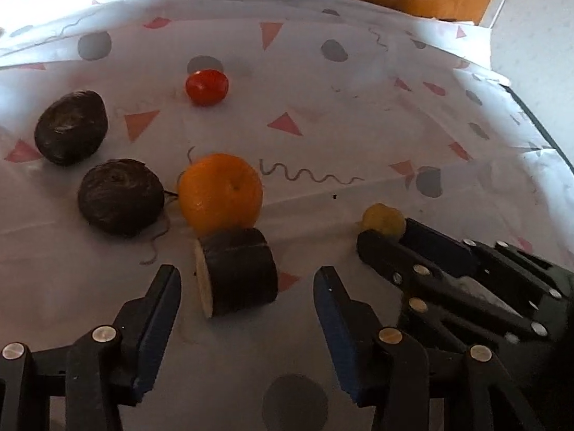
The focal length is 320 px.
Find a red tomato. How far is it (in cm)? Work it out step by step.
Position in the image: (206, 86)
Edge pixels: (184, 88), (229, 88)
Size in the image = 229 - 184 = 45 px
Actual size ≈ 3.2 cm
Distance from the camera = focal length * actual size / size in the image = 320 * 3.2 / 45 = 22.8 cm
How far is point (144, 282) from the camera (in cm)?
13.5
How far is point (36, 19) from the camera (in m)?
0.28
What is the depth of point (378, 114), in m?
0.26
